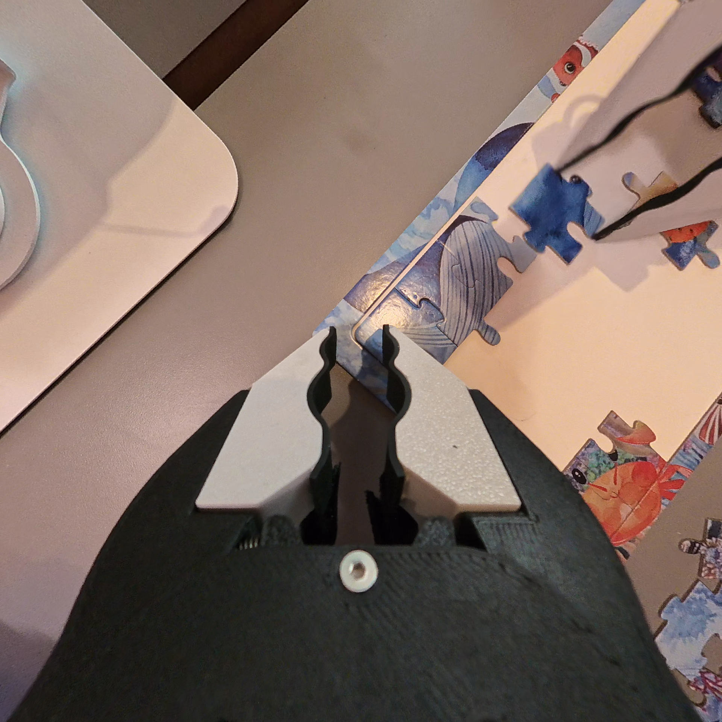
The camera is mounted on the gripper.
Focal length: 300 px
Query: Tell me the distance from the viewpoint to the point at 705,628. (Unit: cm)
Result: 17.8 centimetres
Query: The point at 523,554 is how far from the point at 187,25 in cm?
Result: 24.9 centimetres
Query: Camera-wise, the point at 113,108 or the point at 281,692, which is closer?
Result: the point at 281,692
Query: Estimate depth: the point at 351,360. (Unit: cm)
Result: 15.8 centimetres
